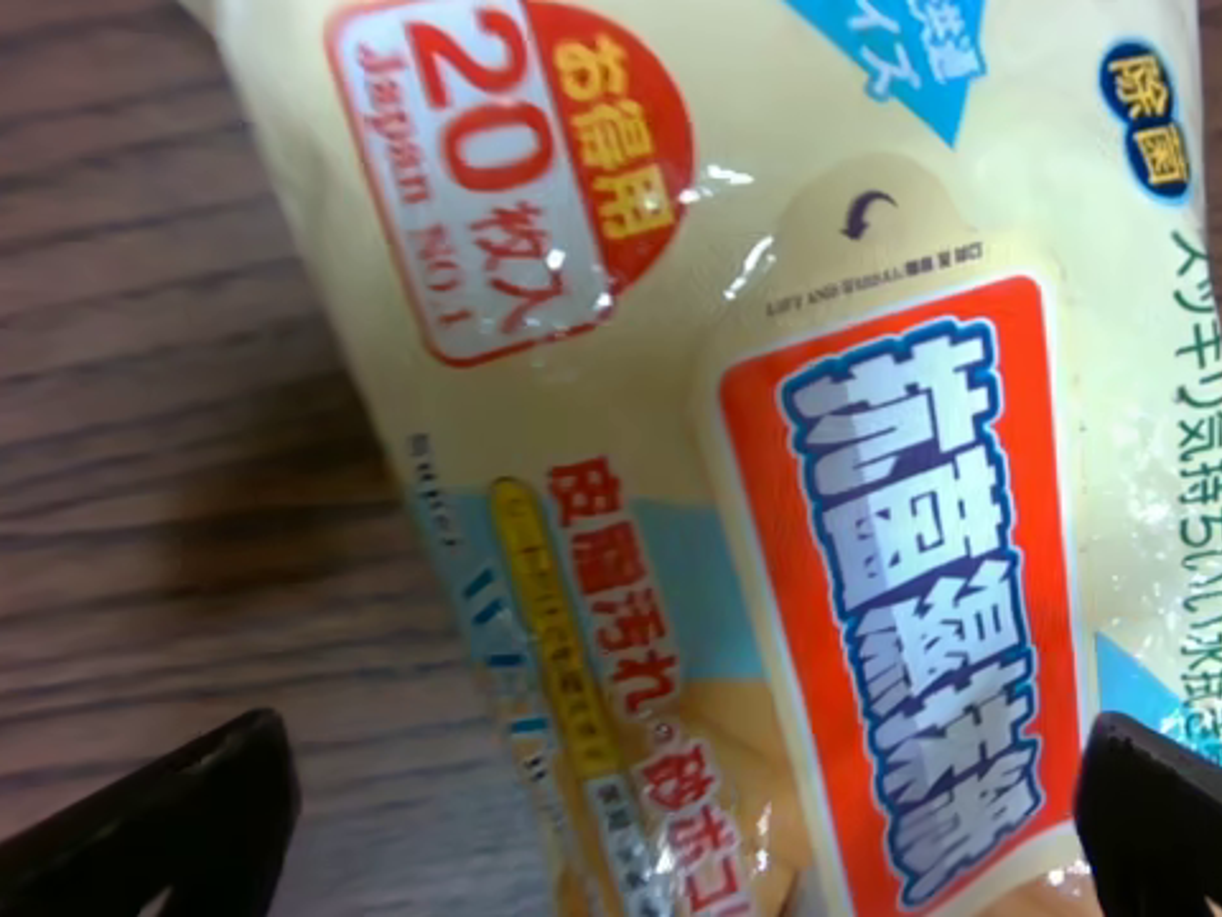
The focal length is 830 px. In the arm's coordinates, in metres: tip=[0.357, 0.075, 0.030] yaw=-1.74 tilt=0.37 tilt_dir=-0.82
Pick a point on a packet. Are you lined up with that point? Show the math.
Packet: at (754, 253)
Where the gripper would land: (681, 758)
Offset right in the image ≈ 0.006 m
Offset up in the image ≈ 0.056 m
Image right, in the arm's axes = (cos(yaw), sin(yaw)) = (cos(-1.74), sin(-1.74)) = (-0.168, -0.986)
Image up, in the arm's axes = (-sin(yaw), cos(yaw)) = (0.986, -0.168)
Move = offset right · image right + offset up · image up = 0.006 · (-0.168, -0.986) + 0.056 · (0.986, -0.168) = (0.054, -0.015) m
New position = tip + move = (0.357, 0.075) + (0.054, -0.015) = (0.411, 0.060) m
Distance to move = √(0.054² + (-0.015)²) = 0.056 m
Lined up (within 0.02 m)? 0.056 ≥ 0.02, so no
